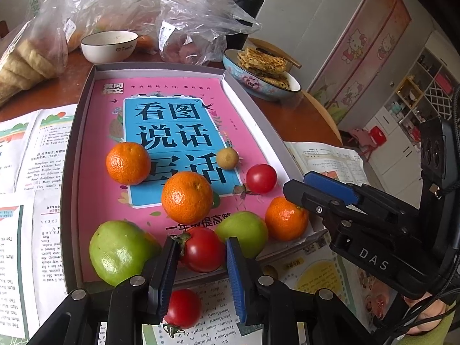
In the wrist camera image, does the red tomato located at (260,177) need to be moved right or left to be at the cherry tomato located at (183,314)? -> left
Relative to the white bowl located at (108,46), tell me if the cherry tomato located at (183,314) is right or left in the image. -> right
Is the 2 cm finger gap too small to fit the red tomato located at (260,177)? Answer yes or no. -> yes
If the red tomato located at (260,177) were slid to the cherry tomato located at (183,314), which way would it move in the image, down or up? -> down
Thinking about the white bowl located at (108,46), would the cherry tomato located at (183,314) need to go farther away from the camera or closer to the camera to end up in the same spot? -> farther
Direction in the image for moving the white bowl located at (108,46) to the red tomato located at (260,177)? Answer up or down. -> down
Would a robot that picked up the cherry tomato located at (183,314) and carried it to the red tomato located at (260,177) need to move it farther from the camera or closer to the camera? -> farther
